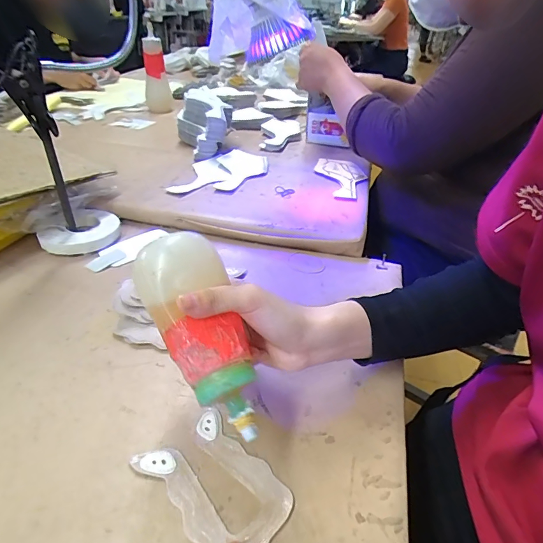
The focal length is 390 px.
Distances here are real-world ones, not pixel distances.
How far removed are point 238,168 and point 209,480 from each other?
557 mm

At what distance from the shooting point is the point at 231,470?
0.298 metres

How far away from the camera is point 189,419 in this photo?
336 mm

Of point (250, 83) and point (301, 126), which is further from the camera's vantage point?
point (250, 83)

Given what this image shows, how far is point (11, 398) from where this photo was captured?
348 millimetres

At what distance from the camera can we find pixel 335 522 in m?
0.272

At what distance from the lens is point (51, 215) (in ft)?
1.774

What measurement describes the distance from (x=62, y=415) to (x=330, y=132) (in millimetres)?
742

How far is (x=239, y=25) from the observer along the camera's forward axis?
0.501m

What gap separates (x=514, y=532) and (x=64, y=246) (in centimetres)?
56.1

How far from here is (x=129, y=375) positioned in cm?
37.3

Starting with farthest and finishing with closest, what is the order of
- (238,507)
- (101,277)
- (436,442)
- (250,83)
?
(250,83) > (101,277) > (436,442) > (238,507)

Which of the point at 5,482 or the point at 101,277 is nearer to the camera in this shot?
the point at 5,482

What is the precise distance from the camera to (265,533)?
10.45 inches

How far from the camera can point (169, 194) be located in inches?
24.69

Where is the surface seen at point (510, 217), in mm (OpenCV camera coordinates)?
(193, -43, 313)

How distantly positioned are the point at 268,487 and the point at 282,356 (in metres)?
0.096

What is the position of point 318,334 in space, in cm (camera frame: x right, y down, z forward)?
(3.8, 5.1, 31.0)

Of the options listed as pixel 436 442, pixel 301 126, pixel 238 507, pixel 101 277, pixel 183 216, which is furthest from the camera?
pixel 301 126

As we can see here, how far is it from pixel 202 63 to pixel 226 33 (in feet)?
4.137

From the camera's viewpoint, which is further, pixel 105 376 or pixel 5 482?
pixel 105 376

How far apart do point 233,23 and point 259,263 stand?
1.009 feet

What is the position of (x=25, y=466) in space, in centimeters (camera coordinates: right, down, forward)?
(-18.9, 15.0, 29.8)
